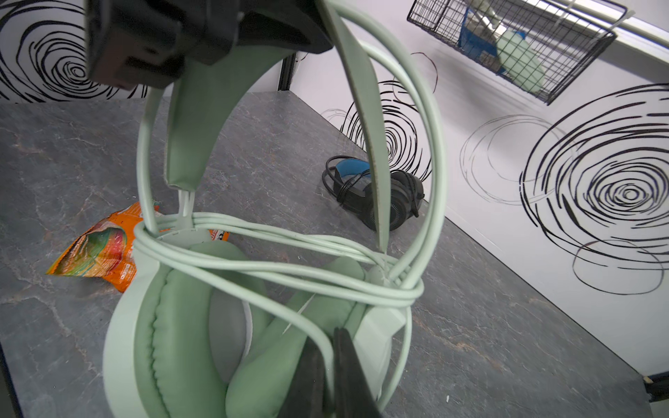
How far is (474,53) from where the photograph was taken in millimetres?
425

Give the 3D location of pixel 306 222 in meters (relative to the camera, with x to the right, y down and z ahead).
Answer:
(-0.038, 0.027, 0.440)

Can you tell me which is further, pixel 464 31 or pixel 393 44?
pixel 464 31

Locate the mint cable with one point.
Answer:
(290, 269)

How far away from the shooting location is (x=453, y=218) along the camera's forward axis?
64.9cm

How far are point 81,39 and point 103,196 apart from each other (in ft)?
1.14

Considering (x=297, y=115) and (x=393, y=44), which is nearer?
(x=393, y=44)

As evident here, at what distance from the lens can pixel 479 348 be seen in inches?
15.20

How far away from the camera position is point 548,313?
0.51 metres

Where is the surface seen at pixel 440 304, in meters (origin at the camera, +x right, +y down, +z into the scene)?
(0.205, 0.164, 0.420)

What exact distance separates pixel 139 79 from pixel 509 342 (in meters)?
0.58

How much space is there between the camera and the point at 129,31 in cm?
6.0

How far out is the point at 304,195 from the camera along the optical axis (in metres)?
0.48

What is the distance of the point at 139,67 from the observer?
79mm

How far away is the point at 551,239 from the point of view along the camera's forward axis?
0.53 metres

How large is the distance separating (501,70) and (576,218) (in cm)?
36.3

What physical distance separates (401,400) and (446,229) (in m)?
0.39

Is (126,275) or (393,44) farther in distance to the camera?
(126,275)
